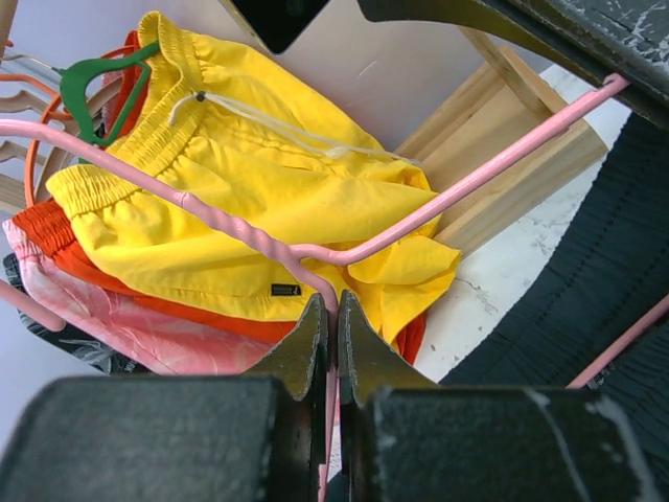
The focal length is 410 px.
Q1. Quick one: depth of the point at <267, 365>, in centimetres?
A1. Roughly 8.4 centimetres from the viewpoint.

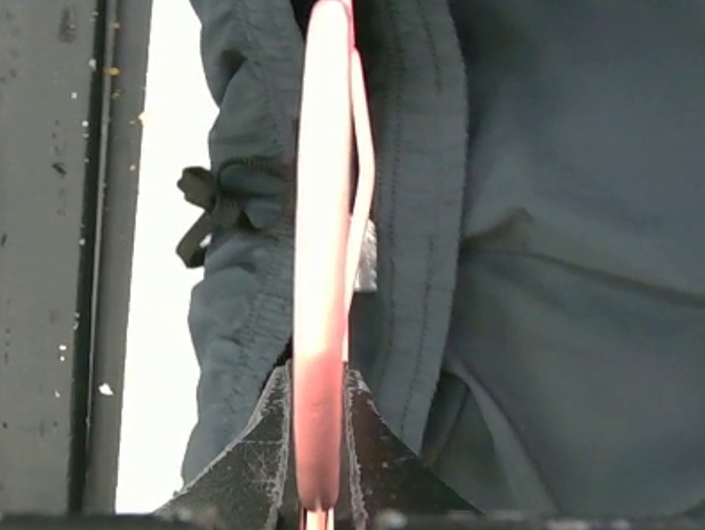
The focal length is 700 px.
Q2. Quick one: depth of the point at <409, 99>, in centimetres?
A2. Roughly 31.2 centimetres from the viewpoint.

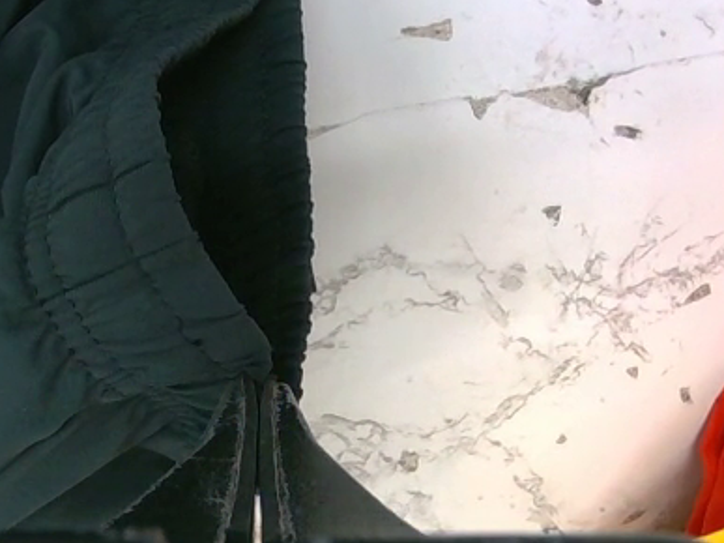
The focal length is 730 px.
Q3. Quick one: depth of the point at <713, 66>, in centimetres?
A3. Roughly 33.2 centimetres from the viewpoint.

